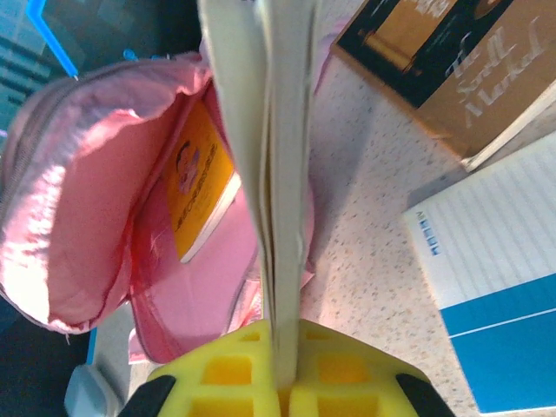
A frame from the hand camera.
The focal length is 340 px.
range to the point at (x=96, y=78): 25 cm.
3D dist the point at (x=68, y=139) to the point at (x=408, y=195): 25 cm.
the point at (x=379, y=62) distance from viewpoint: 30 cm.
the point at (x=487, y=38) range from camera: 23 cm.
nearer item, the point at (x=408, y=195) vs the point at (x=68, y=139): The point at (x=68, y=139).
